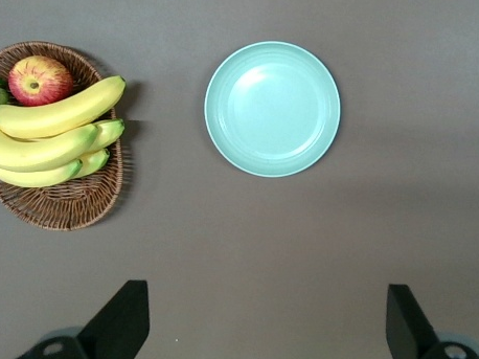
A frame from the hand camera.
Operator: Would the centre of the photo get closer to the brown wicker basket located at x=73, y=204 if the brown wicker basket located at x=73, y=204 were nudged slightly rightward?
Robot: yes
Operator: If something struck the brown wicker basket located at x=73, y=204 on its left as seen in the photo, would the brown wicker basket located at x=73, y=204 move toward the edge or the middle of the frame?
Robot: the middle
